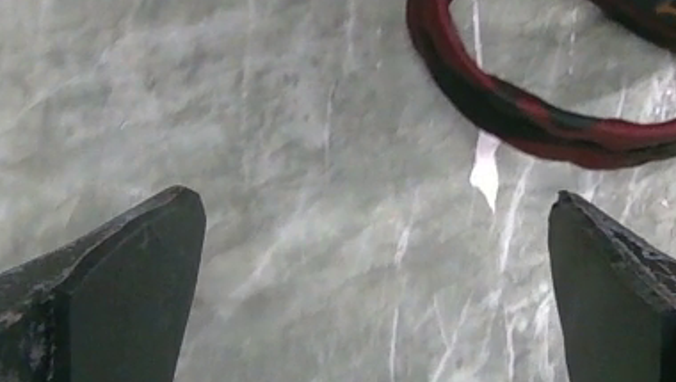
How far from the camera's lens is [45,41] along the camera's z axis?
0.185 m

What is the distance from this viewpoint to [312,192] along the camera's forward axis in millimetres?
216

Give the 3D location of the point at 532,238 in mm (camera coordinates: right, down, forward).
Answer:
(63, 15, 246)

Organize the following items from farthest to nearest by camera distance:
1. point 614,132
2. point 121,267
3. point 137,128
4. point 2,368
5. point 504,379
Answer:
point 504,379
point 614,132
point 137,128
point 121,267
point 2,368

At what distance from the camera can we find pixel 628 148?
0.222 meters

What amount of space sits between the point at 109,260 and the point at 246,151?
4.04 inches

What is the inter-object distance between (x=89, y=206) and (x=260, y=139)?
0.046 m

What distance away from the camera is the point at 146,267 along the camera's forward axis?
122mm

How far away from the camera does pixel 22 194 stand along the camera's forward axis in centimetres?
19.0

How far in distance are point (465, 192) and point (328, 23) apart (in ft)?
0.220

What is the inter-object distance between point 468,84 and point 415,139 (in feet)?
0.074

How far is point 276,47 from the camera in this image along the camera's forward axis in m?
0.205

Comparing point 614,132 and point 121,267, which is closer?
point 121,267

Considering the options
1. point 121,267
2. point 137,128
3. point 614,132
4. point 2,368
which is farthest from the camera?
point 614,132

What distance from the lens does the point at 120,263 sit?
0.363ft

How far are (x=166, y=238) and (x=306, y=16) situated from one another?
9.6 cm

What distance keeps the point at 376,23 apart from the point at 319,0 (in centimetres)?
1.8

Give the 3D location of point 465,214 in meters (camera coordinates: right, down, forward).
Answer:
(0.039, 0.007, 0.235)

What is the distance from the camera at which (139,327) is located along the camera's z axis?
4.71 inches

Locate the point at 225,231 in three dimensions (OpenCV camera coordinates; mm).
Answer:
(-29, 10, 209)

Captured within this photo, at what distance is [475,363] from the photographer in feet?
0.808

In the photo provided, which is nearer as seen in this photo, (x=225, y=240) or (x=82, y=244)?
(x=82, y=244)

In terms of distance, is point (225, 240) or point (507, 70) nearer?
point (225, 240)
